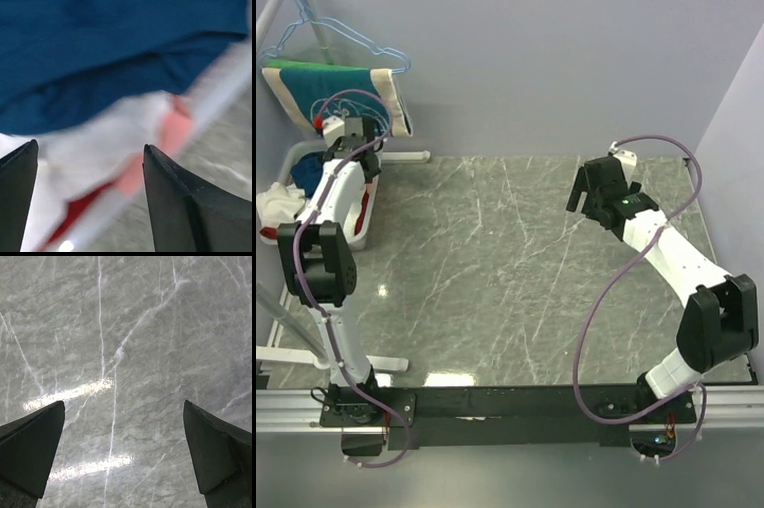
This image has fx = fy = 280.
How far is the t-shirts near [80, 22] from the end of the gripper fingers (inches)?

approx 3.0 in

